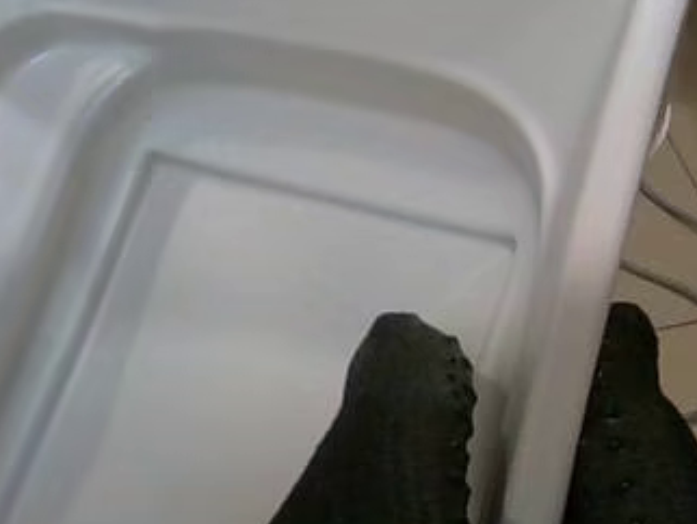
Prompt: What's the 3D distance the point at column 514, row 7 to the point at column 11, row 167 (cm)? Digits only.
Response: 7.8

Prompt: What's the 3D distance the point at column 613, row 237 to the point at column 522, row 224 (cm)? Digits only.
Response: 3.9

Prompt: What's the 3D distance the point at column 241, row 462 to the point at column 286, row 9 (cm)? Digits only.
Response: 6.2

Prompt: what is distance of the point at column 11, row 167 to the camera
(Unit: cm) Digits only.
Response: 13.5

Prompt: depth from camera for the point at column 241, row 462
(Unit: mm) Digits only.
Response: 123

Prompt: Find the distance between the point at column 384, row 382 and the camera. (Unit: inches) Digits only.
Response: 2.8

